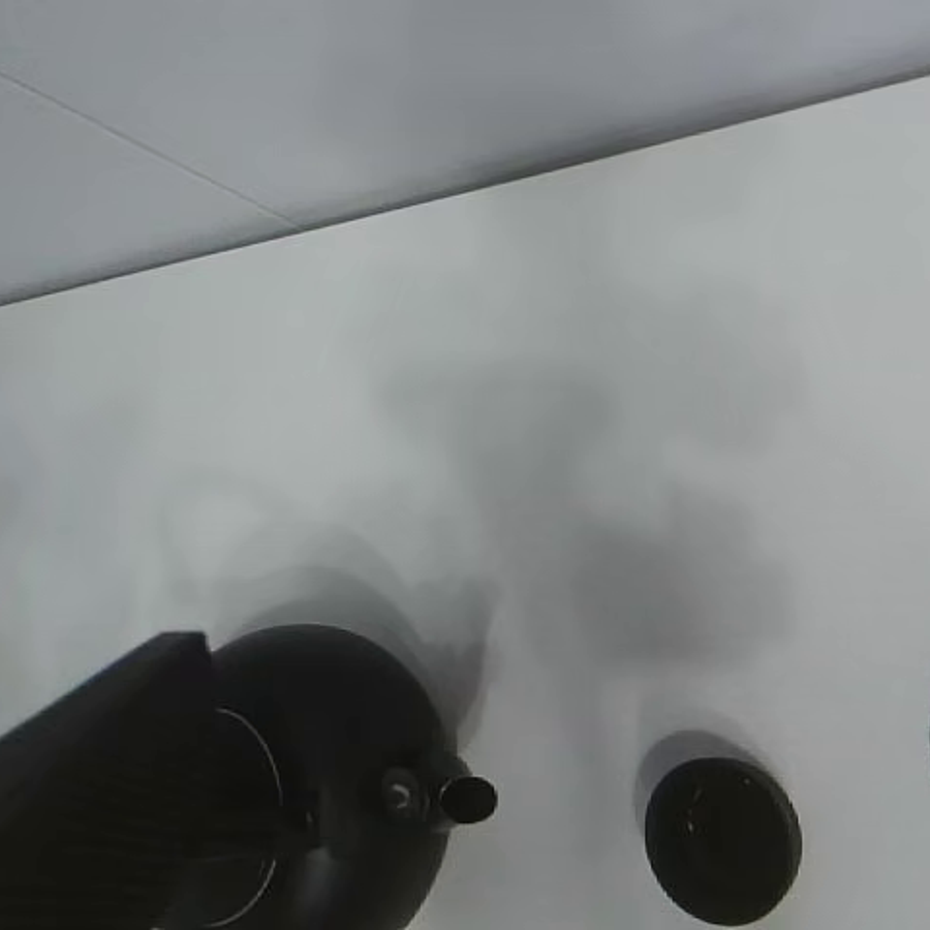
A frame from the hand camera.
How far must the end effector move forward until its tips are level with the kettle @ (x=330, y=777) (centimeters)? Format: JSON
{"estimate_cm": 16.2}

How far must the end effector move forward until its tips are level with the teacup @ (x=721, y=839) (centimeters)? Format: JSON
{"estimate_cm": 15.7}

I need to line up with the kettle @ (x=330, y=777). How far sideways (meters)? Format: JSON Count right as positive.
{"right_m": -0.071}

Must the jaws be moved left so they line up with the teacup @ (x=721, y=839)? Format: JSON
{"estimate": false}

